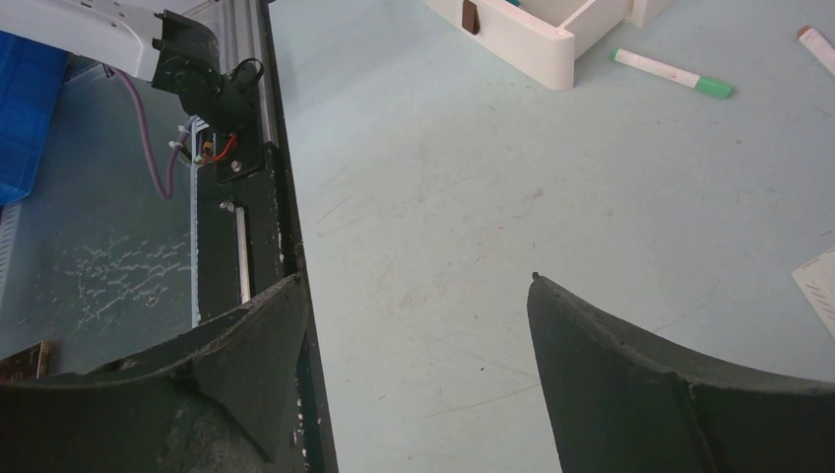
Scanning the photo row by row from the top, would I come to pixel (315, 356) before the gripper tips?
No
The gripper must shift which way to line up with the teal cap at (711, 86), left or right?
Right
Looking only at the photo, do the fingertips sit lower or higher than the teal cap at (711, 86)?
Lower
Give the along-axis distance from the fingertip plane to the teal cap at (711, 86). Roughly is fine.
Around 0.29 m
